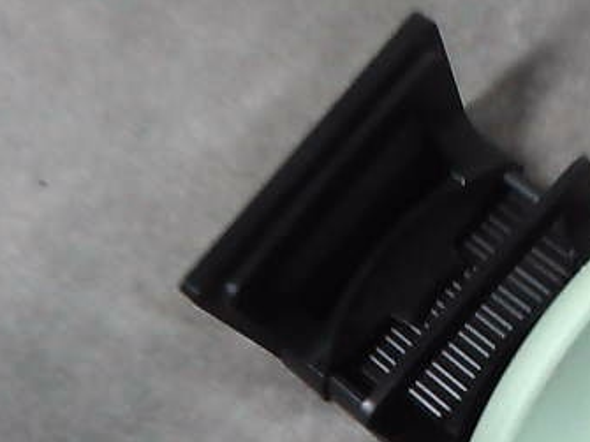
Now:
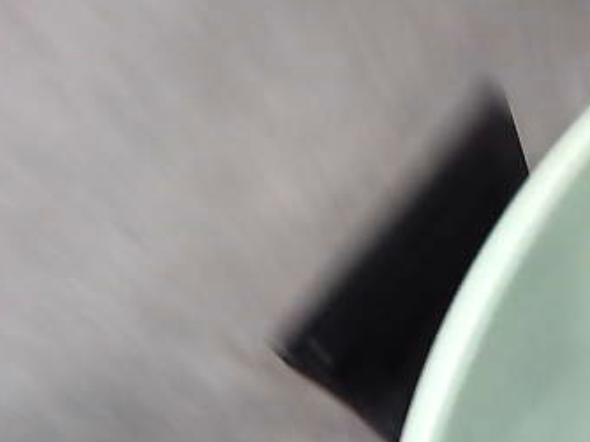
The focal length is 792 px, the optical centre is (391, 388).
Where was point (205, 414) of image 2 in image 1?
[115, 365]
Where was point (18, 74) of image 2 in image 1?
out of view
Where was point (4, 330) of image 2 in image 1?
out of view
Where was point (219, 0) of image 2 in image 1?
out of view
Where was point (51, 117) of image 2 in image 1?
out of view
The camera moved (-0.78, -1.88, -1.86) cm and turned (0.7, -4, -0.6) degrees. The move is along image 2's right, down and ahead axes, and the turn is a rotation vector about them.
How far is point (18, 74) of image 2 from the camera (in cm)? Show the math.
In image 1: out of view, so can't triangulate
Depth by eye: about 41.8 cm
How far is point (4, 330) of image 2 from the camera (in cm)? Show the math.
In image 1: out of view, so can't triangulate
Depth by eye: about 39.3 cm
